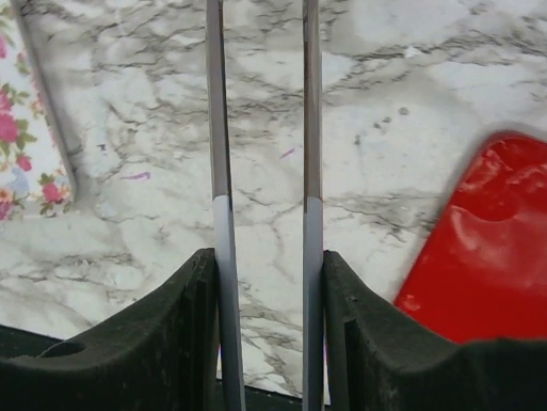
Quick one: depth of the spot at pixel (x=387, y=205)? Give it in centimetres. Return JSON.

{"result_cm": 32.8}

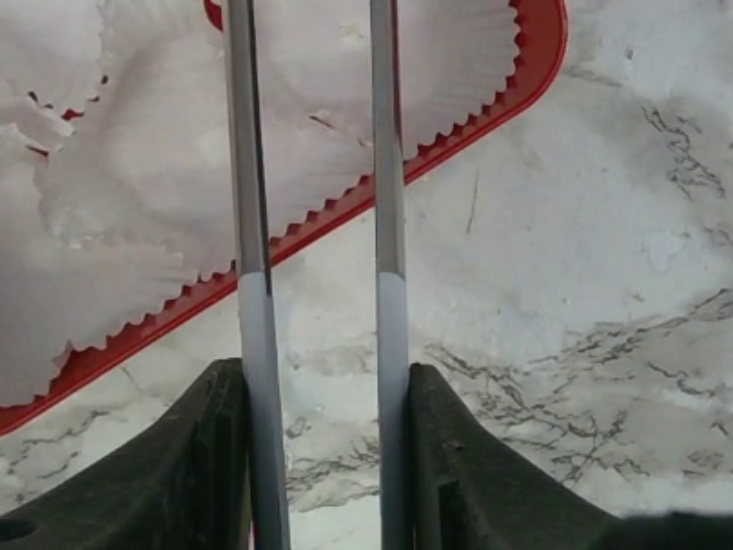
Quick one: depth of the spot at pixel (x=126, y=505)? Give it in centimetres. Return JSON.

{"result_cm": 8.0}

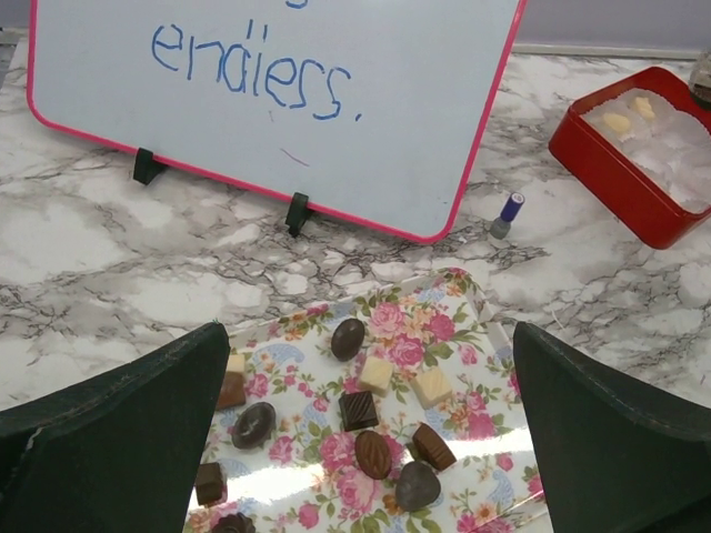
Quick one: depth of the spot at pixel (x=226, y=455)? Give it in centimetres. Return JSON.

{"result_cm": 35.5}

